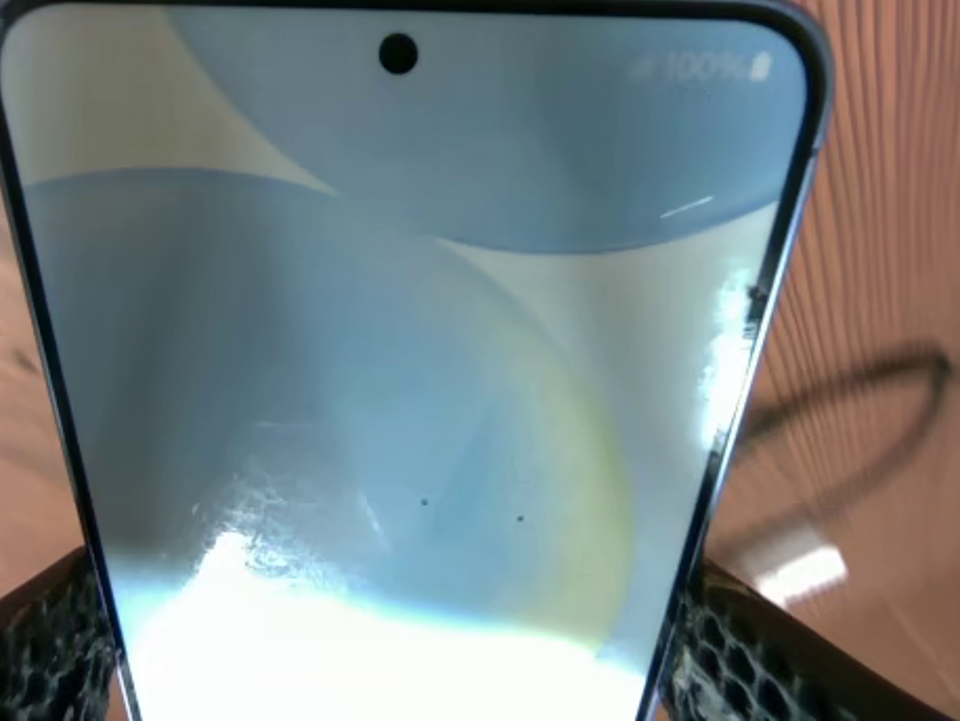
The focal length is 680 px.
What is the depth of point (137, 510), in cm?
8.3
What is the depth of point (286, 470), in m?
0.080
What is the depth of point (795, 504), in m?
0.413
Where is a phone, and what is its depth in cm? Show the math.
Position in the image: (407, 206)
Opposite edges: (41, 348), (758, 355)
Span in pixels = √((758 - 41)² + (355 - 348)²) = 717 px
Real span ≈ 7.7 cm
Distance from the camera = focal length × real span / span in pixels = 680 × 7.7 / 717 = 7.3 cm
